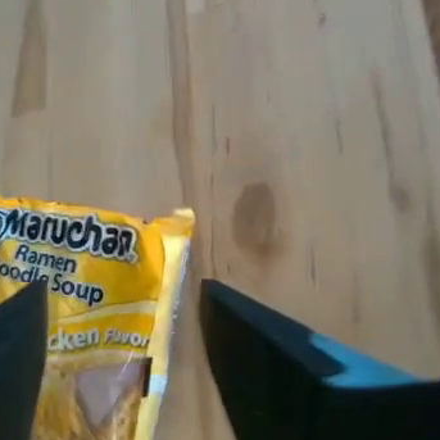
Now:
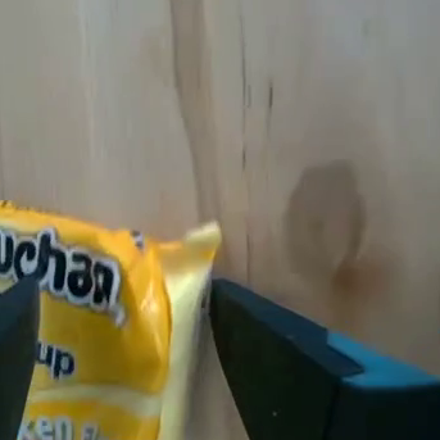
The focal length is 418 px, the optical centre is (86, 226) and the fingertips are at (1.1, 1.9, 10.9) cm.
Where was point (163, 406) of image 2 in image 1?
[157, 310]
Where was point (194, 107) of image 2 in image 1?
[183, 150]
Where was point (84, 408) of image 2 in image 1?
[107, 320]
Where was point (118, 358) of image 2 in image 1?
[133, 285]
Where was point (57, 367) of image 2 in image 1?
[91, 298]
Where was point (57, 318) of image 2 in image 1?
[94, 268]
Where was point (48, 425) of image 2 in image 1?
[82, 336]
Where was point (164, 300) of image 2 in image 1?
[162, 251]
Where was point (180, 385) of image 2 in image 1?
[167, 302]
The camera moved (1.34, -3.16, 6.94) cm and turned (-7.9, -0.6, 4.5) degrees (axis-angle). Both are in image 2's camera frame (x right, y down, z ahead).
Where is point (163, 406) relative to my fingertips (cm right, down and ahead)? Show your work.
Same point in image 1: (157, 310)
Lens distortion: small
Without the rotation = (157, 310) rotated by (7.9, 0.6, -4.5) degrees = (164, 246)
Disparity in y = 246 - 406 = -160 px
Pixels from centre = 246 - 226 = 20 px
Depth = (focal length × move down - pixels from centre × move ahead) / disparity = (418 × (-3.16) - 20 × 6.94) / (-160) = (-1320.88 - 138.8) / (-160) = -1459.68 / (-160) = 9.1 cm
Right of the camera = (x - centre x) × depth / focal length = (163 - 86) × 9.1 / 418 = 1.7 cm
Down from the camera = (y - centre y) × depth / focal length = (406 - 226) × 9.1 / 418 = 3.9 cm
From the fingertips = (right, down, depth) - fingertips = (1.7, 3.9, 9.1) - (1.1, 1.9, 10.9) = (0.6, 2.0, -1.8) cm
Between the fingers? maybe
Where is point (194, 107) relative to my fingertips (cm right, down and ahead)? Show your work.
Same point in image 1: (183, 150)
Lens distortion: small
Without the rotation = (183, 150) rotated by (7.9, 0.6, -4.5) degrees = (182, 80)
Disparity in y = 80 - 107 = -27 px
Pixels from centre = 80 - 226 = -146 px
Depth = (focal length × move down - pixels from centre × move ahead) / disparity = (418 × (-3.16) - (-146) × 6.94) / (-27) = (-1320.88 - (-1013.24)) / (-27) = -307.64 / (-27) = 11.4 cm
Right of the camera = (x - centre x) × depth / focal length = (194 - 86) × 11.4 / 418 = 2.9 cm
Down from the camera = (y - centre y) × depth / focal length = (107 - 226) × 11.4 / 418 = -3.2 cm
From the fingertips = (right, down, depth) - fingertips = (2.9, -3.2, 11.4) - (1.1, 1.9, 10.9) = (1.8, -5.1, 0.5) cm
Between the fingers? no
